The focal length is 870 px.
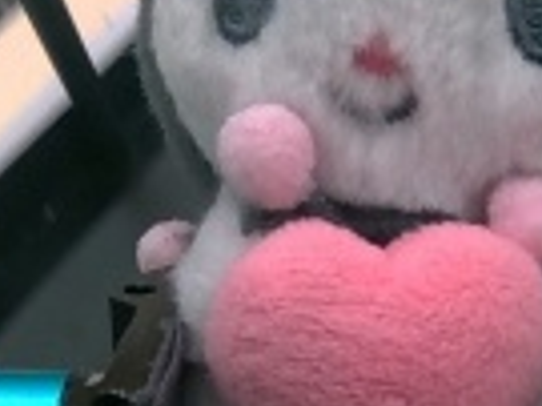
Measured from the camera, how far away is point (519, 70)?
2.83 inches

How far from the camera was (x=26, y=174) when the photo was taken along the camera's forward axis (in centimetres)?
29.4

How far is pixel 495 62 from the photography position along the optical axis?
0.072 metres

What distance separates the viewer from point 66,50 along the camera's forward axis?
0.274 m

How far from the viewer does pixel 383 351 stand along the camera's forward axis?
2.52 inches

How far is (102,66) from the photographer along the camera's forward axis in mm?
309

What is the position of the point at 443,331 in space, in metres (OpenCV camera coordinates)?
(0.013, 0.010, 0.065)

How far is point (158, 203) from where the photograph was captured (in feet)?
1.005

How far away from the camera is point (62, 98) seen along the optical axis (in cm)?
29.6

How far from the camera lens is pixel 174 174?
0.312 metres
